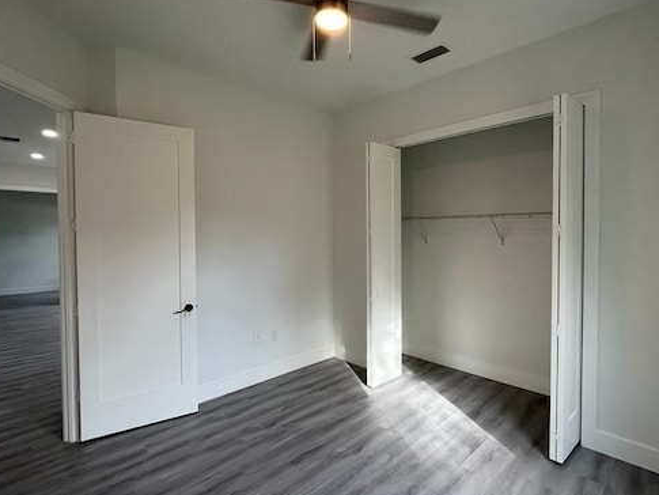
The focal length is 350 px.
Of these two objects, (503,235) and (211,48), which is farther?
(503,235)

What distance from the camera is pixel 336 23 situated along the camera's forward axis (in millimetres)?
1759

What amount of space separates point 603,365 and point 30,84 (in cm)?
411

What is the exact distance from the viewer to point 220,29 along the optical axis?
2.51 metres

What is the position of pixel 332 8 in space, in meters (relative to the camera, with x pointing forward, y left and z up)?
(1.69, -0.02, 1.15)

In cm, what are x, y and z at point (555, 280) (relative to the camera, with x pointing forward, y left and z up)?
(216, -144, -21)

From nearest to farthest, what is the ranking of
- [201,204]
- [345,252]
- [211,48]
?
[211,48], [201,204], [345,252]

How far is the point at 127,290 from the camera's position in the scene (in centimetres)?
280

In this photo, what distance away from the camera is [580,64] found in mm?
2293

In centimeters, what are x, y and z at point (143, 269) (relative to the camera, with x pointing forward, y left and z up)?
(285, 142, -17)

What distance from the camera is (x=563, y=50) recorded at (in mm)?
2365

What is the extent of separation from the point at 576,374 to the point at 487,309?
1.24m

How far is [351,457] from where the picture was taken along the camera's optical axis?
94.0 inches

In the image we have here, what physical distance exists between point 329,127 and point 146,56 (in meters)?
1.93

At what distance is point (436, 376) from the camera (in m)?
3.61

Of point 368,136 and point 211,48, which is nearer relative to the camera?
point 211,48

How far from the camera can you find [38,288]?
9.93 m

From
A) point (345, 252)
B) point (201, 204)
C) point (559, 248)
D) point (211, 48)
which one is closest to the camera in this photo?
point (559, 248)

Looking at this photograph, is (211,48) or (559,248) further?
(211,48)

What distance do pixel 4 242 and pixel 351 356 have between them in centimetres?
996

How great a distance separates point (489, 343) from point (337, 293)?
174 cm

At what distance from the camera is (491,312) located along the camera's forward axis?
3498 mm

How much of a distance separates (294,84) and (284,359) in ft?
9.14
